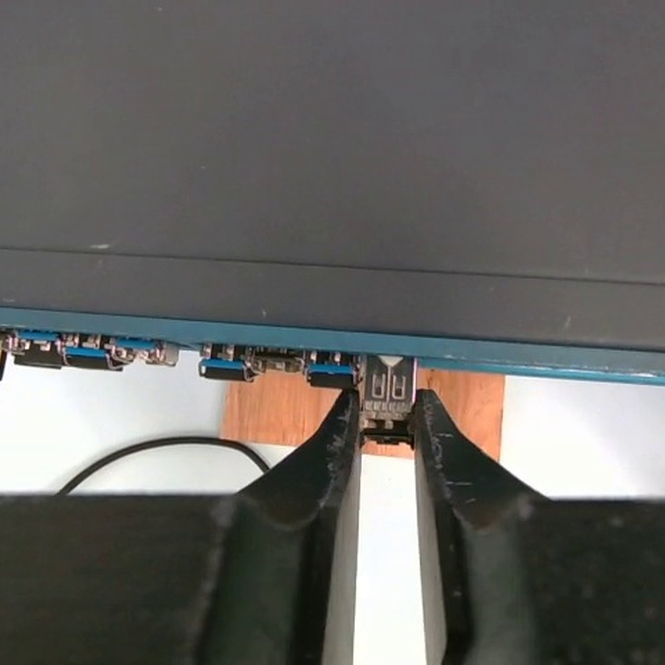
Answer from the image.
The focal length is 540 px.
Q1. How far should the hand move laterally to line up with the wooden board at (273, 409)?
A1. Close to 9.6 cm to the left.

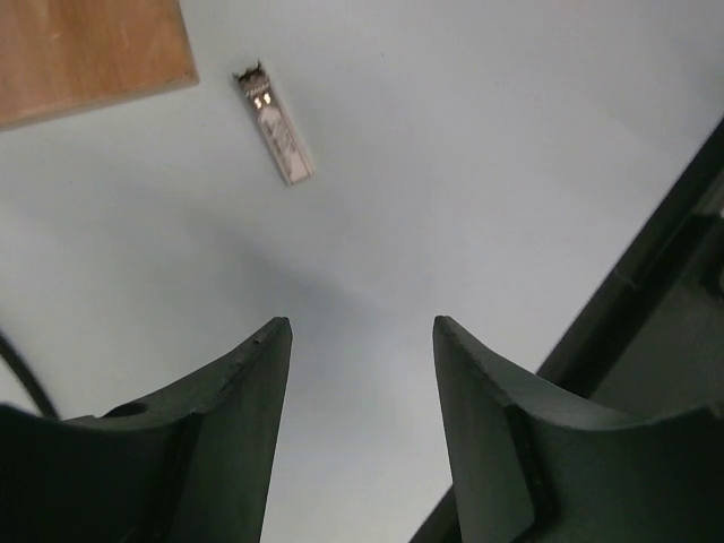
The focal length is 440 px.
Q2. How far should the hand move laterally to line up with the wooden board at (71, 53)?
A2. Close to 12.9 cm to the left.

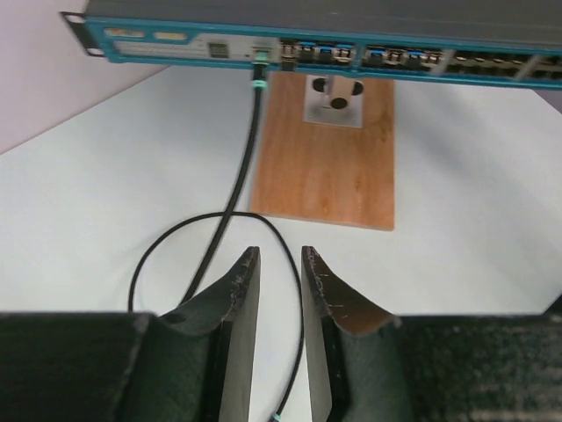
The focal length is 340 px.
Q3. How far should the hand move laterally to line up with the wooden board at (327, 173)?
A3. Close to 7.1 cm to the right.

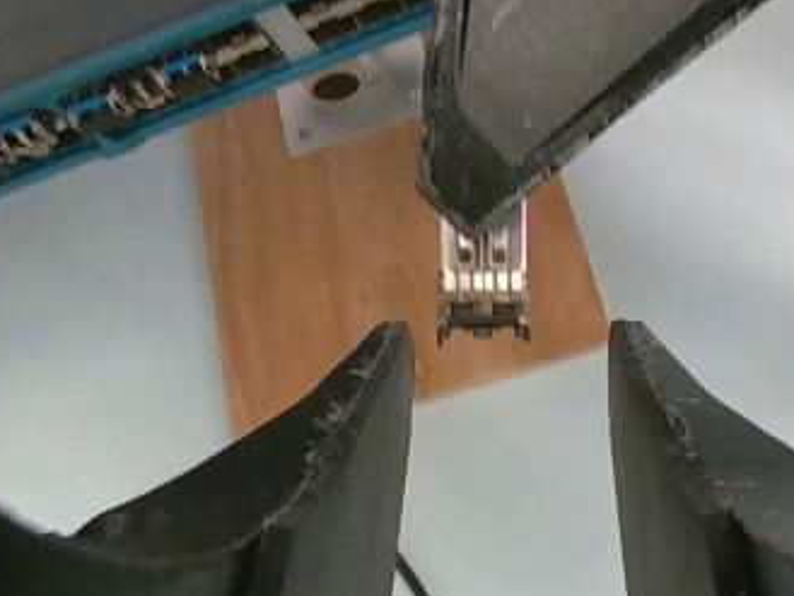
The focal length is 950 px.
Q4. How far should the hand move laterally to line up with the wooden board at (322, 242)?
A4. Close to 11.5 cm to the left.

